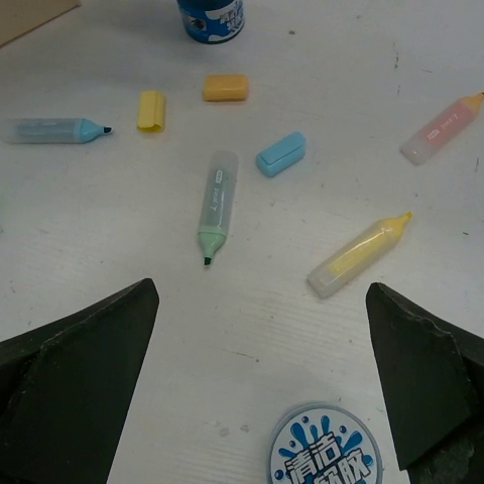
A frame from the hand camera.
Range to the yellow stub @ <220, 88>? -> 14.4 inches
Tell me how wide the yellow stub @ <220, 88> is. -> 0.9 inches
